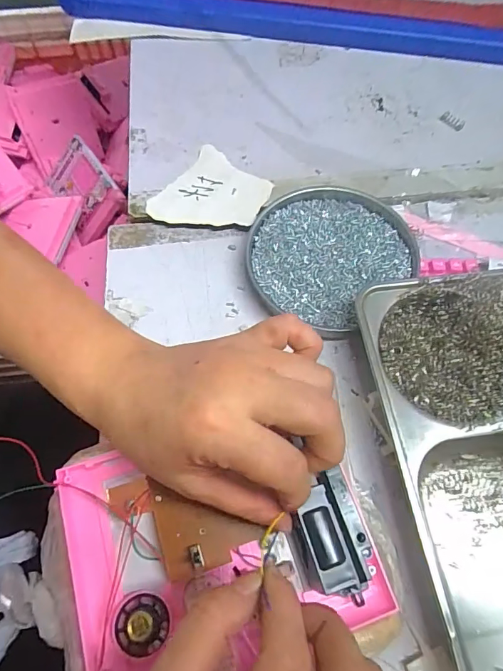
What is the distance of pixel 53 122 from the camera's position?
794 millimetres

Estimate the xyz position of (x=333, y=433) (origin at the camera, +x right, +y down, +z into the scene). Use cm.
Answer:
(3.7, 4.4, 19.7)

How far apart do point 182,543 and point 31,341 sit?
0.14m

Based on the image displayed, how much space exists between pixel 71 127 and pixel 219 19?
423 millimetres

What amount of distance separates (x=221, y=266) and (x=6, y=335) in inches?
7.11

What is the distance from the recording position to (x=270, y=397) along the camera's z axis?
0.20 m

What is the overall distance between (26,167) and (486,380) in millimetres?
859

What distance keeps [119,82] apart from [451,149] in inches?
26.55

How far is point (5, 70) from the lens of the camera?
2.999 ft

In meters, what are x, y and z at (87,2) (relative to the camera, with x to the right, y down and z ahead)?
(-0.189, -0.383, 0.507)

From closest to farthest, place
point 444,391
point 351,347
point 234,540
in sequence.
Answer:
point 234,540, point 444,391, point 351,347

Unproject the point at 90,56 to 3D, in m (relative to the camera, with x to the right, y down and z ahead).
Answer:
(-0.364, -0.629, 0.994)

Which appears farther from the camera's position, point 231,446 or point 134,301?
point 134,301

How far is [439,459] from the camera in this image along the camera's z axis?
0.972 ft

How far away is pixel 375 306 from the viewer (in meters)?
0.32

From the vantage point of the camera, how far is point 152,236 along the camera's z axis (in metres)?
0.39

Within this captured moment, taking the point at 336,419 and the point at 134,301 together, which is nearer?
the point at 336,419

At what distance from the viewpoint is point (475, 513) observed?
29.0 centimetres

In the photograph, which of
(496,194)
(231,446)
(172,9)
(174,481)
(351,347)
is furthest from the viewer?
(172,9)

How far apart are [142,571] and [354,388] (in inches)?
7.36

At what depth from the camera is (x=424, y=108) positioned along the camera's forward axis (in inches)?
17.67

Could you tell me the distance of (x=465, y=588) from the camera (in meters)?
0.27

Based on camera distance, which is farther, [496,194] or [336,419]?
[496,194]
